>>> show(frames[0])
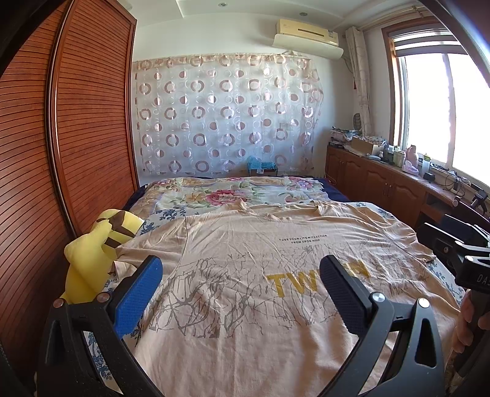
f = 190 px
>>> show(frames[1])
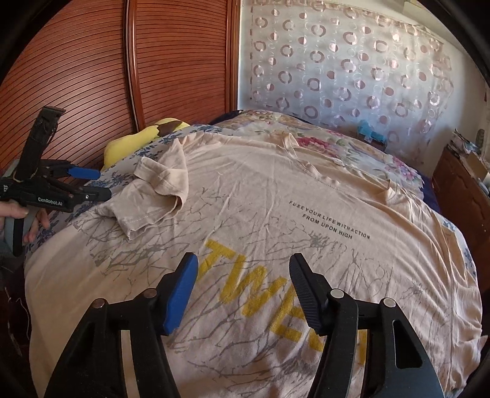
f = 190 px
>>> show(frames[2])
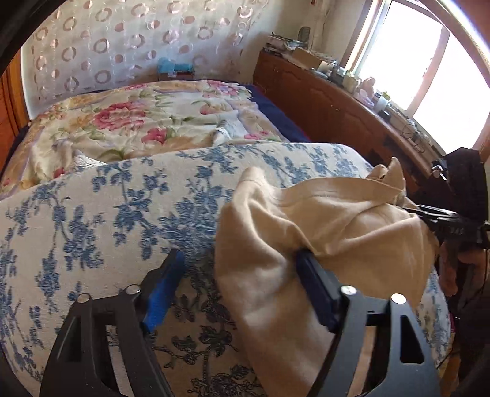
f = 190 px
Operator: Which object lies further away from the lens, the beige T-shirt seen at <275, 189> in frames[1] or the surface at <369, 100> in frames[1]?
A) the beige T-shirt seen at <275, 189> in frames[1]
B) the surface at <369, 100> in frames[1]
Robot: B) the surface at <369, 100> in frames[1]
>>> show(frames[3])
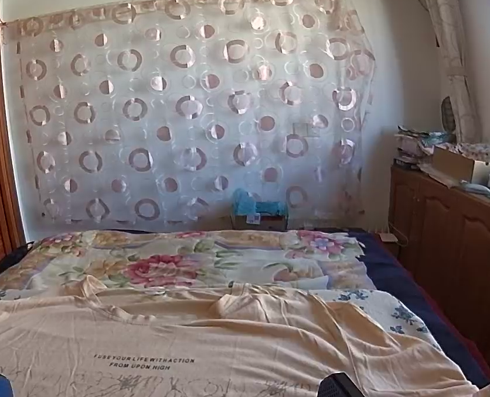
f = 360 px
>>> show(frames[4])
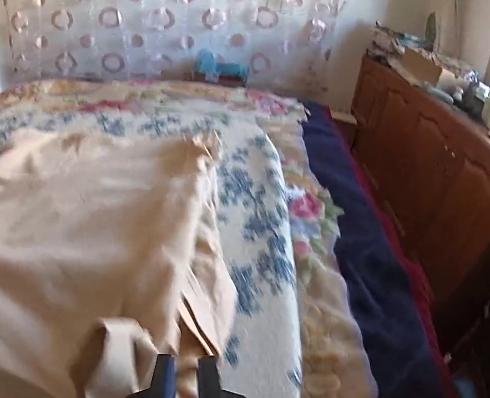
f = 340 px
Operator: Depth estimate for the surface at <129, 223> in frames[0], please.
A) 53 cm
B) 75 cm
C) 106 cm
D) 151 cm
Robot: A) 53 cm
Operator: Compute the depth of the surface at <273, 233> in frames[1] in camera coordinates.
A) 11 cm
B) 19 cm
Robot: B) 19 cm
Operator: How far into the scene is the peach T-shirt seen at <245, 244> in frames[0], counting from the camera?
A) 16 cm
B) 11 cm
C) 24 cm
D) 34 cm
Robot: D) 34 cm
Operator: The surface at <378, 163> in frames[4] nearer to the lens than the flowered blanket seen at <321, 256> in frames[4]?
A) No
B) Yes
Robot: A) No
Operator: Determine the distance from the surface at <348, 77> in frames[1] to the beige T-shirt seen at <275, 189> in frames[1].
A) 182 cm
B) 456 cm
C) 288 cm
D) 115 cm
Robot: A) 182 cm
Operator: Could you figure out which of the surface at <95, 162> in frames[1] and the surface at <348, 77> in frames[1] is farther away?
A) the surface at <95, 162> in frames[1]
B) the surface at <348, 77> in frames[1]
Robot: B) the surface at <348, 77> in frames[1]
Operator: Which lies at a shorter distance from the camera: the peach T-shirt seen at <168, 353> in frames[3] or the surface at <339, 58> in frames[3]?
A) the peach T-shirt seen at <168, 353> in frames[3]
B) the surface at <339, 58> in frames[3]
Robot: A) the peach T-shirt seen at <168, 353> in frames[3]
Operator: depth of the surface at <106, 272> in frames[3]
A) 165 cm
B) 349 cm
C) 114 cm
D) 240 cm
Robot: C) 114 cm
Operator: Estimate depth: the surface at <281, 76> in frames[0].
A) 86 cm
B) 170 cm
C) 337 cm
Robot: B) 170 cm
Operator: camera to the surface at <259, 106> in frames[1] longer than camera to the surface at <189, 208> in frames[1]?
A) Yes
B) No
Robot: A) Yes
